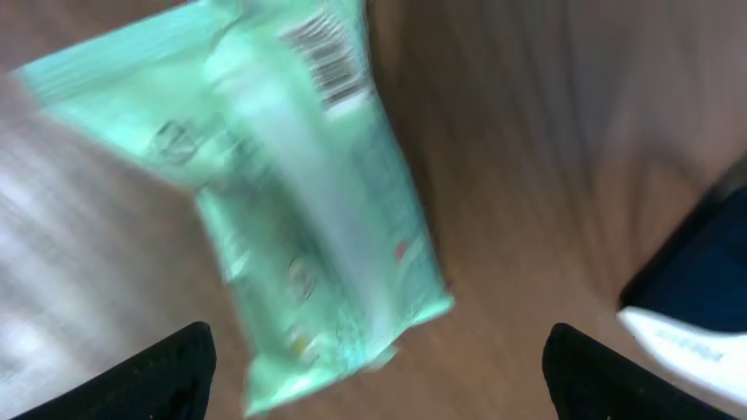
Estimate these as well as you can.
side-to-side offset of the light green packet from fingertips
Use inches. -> Left by 1.6 inches.
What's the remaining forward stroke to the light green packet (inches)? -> 1.5 inches.
